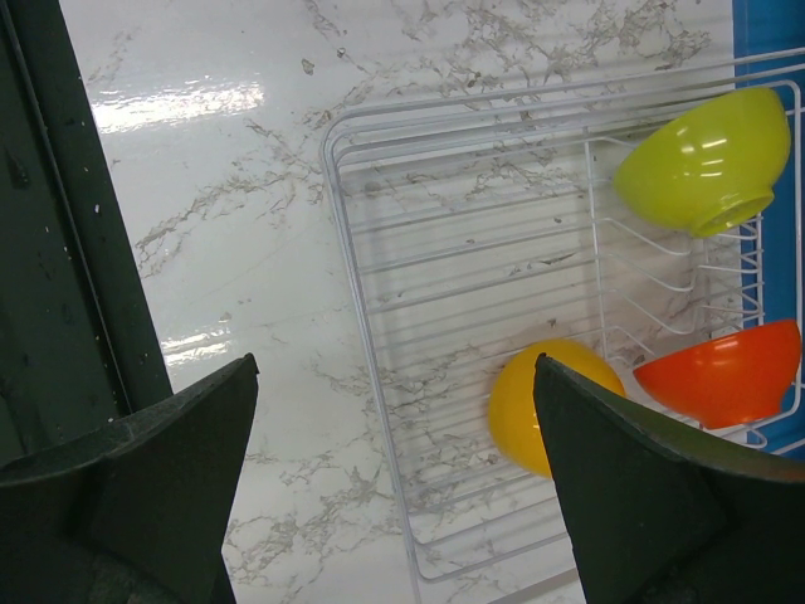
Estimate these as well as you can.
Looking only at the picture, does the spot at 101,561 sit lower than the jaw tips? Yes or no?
yes
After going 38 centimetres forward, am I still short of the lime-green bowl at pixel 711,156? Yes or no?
no
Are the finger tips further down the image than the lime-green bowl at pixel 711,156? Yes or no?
yes
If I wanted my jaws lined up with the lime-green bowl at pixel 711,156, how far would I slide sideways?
19.5 centimetres to the right
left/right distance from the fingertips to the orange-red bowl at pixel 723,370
21.8 centimetres to the right
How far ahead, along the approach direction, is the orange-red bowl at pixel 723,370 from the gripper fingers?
9.4 centimetres
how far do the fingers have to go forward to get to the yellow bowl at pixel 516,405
9.2 centimetres
